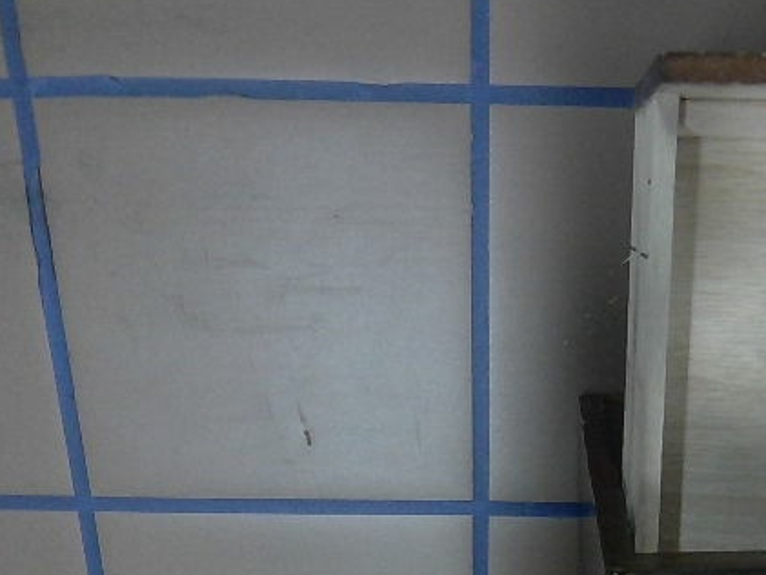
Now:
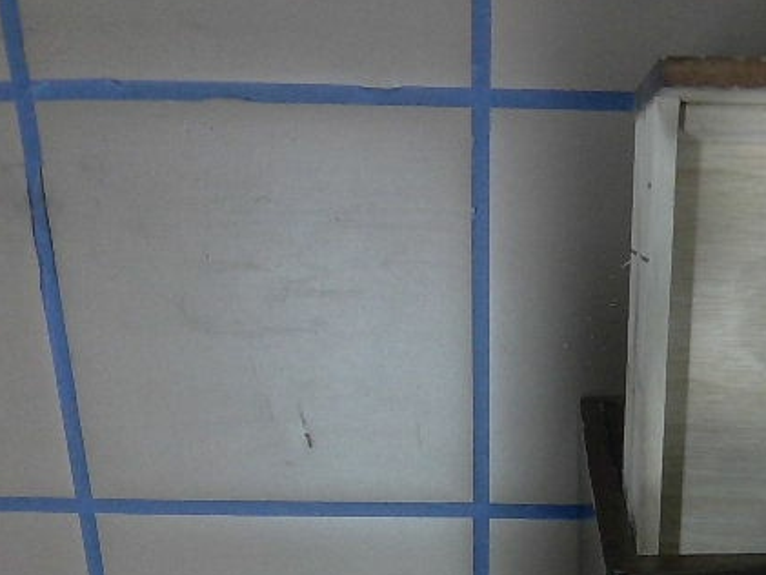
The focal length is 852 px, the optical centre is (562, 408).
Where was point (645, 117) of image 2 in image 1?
[644, 113]
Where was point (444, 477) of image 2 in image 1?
[444, 475]
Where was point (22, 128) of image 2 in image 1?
[20, 125]
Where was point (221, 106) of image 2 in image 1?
[219, 103]
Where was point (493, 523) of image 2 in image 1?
[493, 521]
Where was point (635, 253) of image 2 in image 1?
[635, 250]
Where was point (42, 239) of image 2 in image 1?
[40, 236]
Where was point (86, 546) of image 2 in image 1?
[85, 545]
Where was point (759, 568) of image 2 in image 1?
[759, 566]
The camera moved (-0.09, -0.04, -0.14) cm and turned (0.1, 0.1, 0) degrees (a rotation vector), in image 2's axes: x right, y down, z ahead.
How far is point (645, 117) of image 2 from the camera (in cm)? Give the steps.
Same point in image 1: (644, 113)
Lens distortion: small
With the camera's turn undone = (644, 113) rotated by (-0.1, -0.1, 0) degrees = (642, 115)
Parallax in x = 642 - 645 = -3 px, too small to triangulate
Depth ~ 30.0 cm
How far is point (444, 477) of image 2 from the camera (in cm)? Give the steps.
Same point in image 1: (444, 475)
Lens distortion: small
With the camera's turn undone = (444, 475) rotated by (-0.1, -0.1, 0) degrees = (442, 477)
Parallax in x = 442 - 444 = -2 px, too small to triangulate
Depth ~ 51.1 cm
